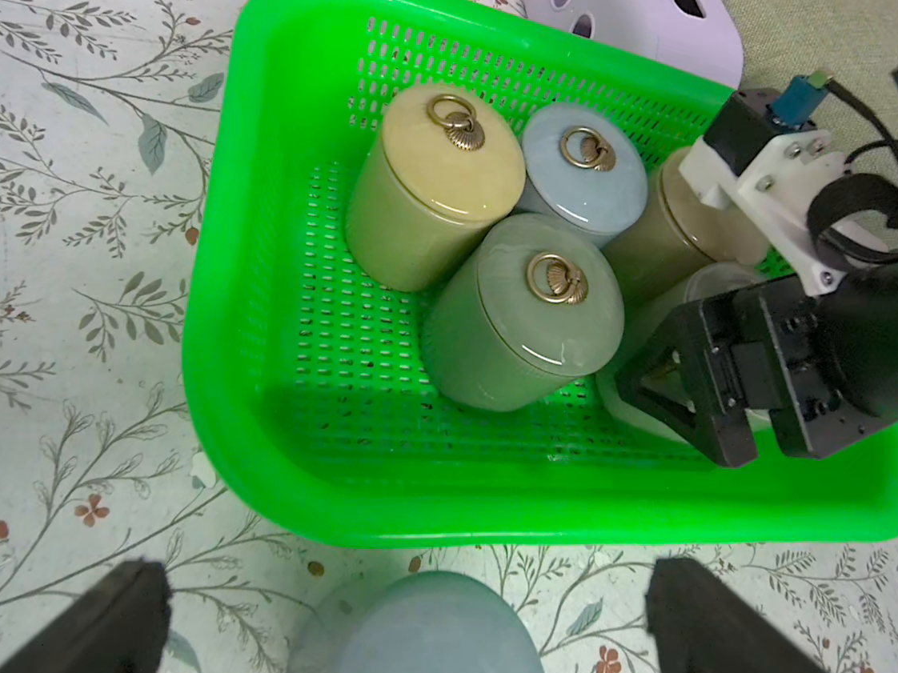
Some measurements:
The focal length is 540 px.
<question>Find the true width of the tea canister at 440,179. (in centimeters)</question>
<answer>7.4 centimeters.</answer>
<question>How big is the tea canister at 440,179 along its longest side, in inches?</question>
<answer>4.3 inches.</answer>
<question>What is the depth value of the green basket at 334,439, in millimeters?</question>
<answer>273 millimeters.</answer>
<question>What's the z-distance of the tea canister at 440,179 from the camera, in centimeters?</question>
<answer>25.3 centimeters.</answer>
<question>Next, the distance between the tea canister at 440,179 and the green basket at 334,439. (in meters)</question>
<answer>0.133 meters.</answer>
